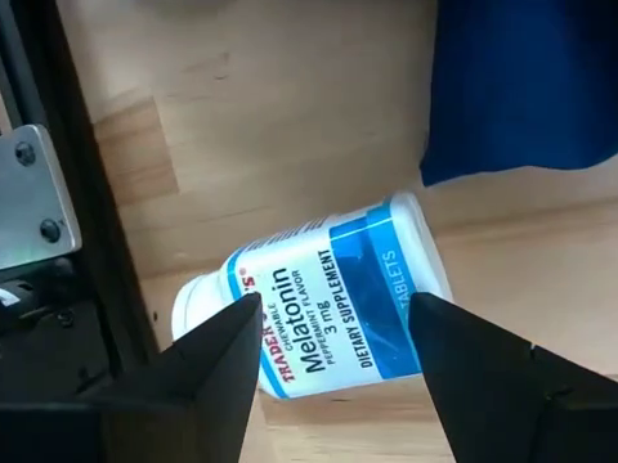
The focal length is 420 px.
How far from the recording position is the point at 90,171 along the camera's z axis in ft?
0.553

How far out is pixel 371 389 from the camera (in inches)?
6.12

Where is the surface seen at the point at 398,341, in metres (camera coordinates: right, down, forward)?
(0.024, 0.029, 0.111)

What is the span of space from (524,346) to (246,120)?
0.113m

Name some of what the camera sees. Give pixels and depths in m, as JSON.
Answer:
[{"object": "white-and-blue bottle", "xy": [319, 315], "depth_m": 0.113}, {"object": "dark blue cloth", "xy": [569, 89], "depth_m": 0.108}]

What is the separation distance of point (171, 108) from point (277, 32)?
50mm

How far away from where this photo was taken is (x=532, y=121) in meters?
0.113

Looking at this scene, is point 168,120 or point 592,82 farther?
point 168,120

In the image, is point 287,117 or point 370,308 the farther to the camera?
point 287,117

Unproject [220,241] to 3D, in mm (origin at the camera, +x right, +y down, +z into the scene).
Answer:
(-35, 4, 163)

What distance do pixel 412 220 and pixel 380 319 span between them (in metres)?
0.028

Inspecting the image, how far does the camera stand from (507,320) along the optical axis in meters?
0.133

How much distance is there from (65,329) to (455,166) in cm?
13.9

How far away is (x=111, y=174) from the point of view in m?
0.174

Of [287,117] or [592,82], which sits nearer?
[592,82]

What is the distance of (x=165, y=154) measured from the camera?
0.535ft

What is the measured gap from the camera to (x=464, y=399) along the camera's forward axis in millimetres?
80

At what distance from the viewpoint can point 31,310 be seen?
144 millimetres
